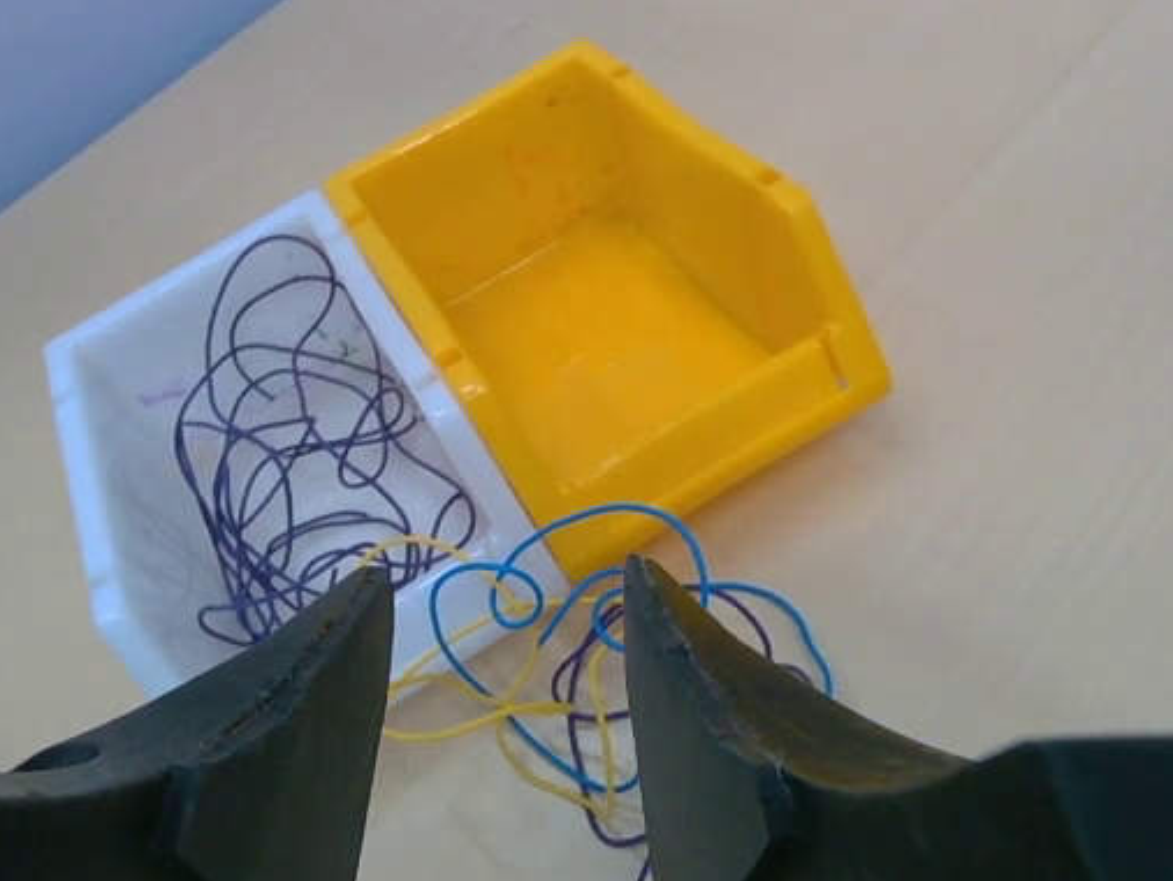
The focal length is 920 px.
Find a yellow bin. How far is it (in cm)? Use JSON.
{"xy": [634, 307], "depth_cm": 37.2}
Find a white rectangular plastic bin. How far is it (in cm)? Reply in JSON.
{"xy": [124, 372], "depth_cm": 34.6}
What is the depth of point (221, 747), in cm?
7.7
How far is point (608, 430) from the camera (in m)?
0.34
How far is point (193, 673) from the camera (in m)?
0.27
